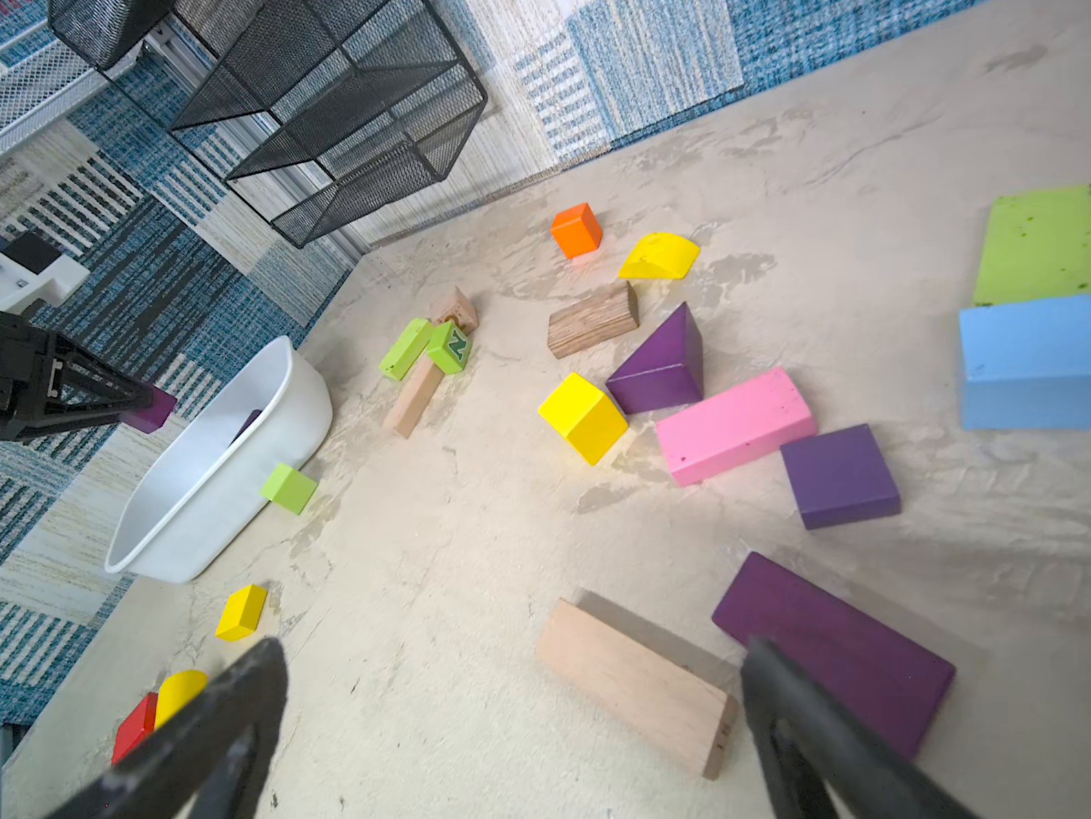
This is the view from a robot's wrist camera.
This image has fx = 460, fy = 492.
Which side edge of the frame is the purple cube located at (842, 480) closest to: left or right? Right
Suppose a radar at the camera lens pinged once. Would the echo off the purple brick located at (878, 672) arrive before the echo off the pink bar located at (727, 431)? Yes
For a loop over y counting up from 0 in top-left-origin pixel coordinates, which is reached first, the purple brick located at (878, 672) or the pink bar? The pink bar
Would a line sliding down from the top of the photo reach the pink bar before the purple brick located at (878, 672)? Yes
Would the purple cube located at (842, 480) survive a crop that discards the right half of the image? No
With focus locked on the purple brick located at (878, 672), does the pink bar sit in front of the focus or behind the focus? Behind the focus
